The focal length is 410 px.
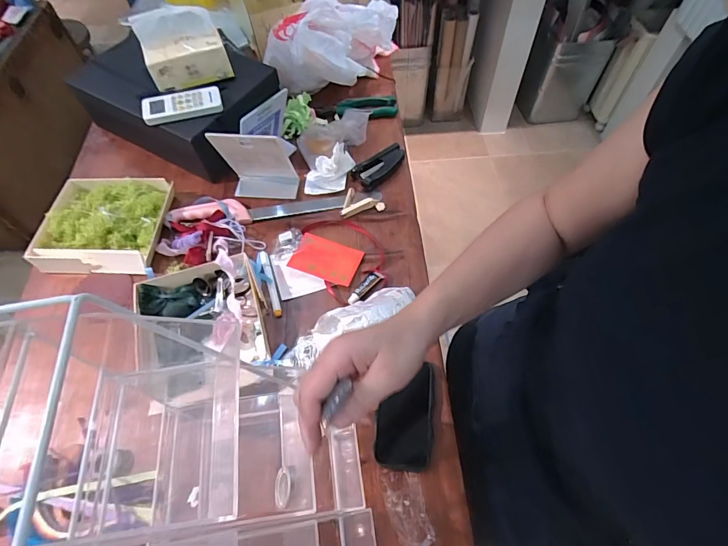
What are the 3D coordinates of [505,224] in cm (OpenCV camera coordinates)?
(14.7, -5.1, 41.5)

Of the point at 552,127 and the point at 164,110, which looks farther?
the point at 552,127

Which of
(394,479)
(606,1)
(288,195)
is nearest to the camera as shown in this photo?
(394,479)

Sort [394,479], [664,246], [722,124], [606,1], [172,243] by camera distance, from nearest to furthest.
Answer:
[722,124]
[664,246]
[394,479]
[172,243]
[606,1]

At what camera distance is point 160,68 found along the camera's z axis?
74.8 centimetres

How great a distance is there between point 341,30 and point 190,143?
0.38 metres

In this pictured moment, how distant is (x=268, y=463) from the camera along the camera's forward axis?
0.55 meters

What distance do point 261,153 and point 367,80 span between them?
14.63 inches

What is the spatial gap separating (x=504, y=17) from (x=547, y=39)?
206 millimetres

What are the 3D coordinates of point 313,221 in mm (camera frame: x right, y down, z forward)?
(-93, -97, 768)

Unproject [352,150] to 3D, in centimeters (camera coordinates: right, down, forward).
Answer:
(-2.4, -25.4, 83.6)

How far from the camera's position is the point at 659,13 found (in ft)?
5.40

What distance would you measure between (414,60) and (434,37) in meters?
0.11

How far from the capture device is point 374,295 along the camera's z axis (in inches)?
25.75

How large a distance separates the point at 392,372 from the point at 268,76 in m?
0.73

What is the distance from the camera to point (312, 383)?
0.30 metres

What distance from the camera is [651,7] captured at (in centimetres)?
167.1

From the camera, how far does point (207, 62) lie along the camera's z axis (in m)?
0.77

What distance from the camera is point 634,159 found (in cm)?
29.8

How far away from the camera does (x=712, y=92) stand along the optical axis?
22.6 cm

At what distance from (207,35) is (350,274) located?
0.52 m

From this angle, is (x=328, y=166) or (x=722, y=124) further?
(x=328, y=166)

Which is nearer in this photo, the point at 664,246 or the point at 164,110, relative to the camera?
the point at 664,246
